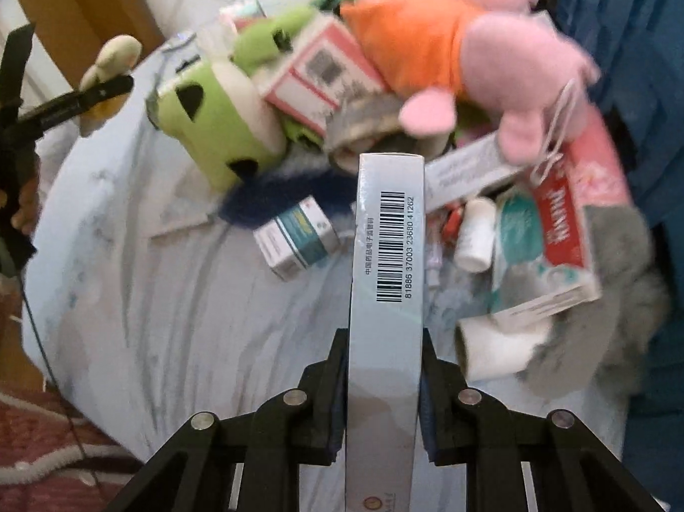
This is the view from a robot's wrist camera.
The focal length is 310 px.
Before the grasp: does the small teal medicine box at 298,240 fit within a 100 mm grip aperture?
Yes.

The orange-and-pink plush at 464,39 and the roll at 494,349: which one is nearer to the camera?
The orange-and-pink plush.

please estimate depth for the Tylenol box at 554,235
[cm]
Around 16.2 cm.

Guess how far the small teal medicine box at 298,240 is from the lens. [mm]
Around 226 mm.

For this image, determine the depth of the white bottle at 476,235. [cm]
Around 20.8 cm.

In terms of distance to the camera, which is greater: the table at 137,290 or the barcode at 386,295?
The table.

